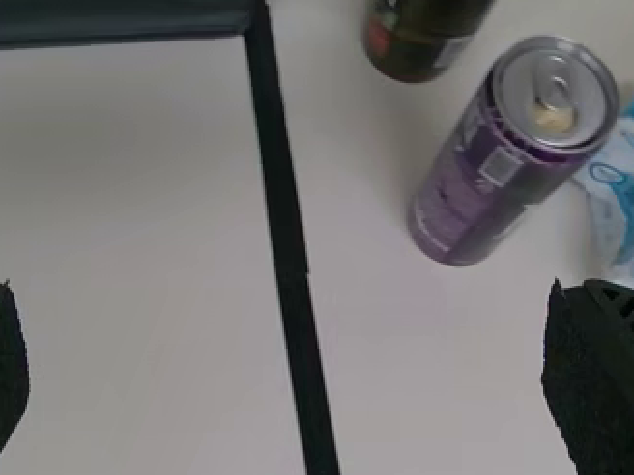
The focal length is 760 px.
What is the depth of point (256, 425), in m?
0.401
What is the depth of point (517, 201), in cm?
34.8
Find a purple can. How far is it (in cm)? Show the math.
Pixel: (542, 112)
Edges: (466, 110), (550, 194)
Span in the image = √((550 - 466)² + (194 - 110)²) = 119 px
Actual span ≈ 5.2 cm
Depth = focal length · actual span / span in the image = 760 · 5.2 / 119 = 33.2 cm
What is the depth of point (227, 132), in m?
0.453
